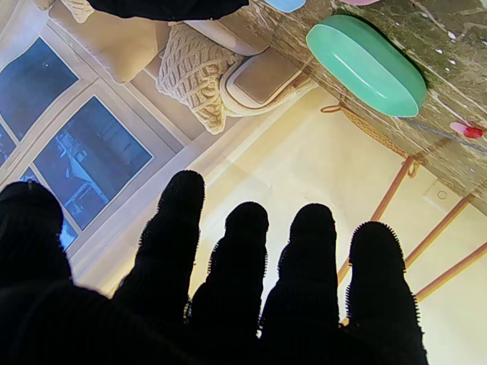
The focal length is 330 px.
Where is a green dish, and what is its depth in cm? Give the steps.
Pixel: (350, 48)
Endpoints: (321, 22), (417, 111)
Apparent size = √((417 - 321)² + (111 - 22)²) = 131 px
True size ≈ 12.4 cm
Depth = focal length · true size / apparent size = 330 · 12.4 / 131 = 31.2 cm
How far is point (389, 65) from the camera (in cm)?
28.4
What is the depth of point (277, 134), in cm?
59.5
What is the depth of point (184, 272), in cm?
9.4
